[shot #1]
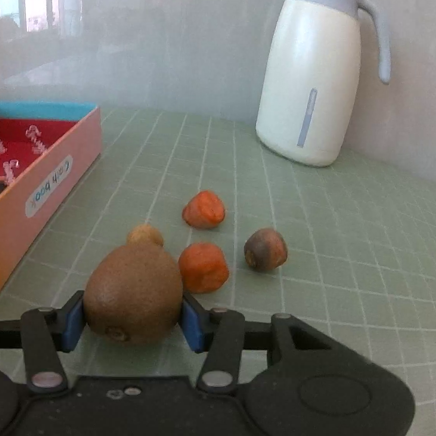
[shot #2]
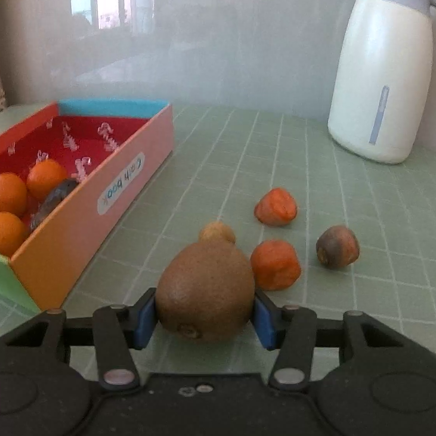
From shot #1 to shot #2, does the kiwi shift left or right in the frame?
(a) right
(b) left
(a) right

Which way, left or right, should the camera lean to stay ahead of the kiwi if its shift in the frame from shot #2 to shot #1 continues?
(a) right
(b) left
(b) left

